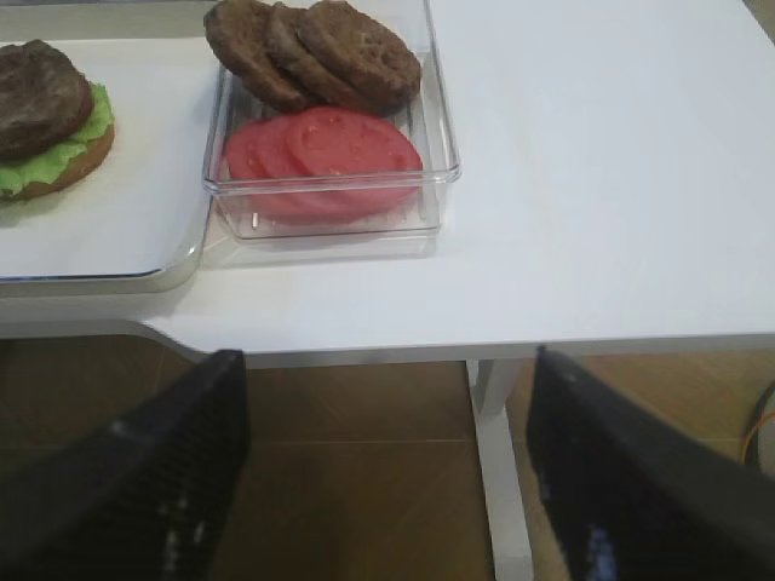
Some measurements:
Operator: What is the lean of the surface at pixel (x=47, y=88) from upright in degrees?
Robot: 83
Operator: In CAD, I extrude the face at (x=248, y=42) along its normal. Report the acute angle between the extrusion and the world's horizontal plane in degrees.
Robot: 46
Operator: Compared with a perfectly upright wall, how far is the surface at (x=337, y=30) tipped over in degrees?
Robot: 50
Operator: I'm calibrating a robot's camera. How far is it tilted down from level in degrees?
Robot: 56
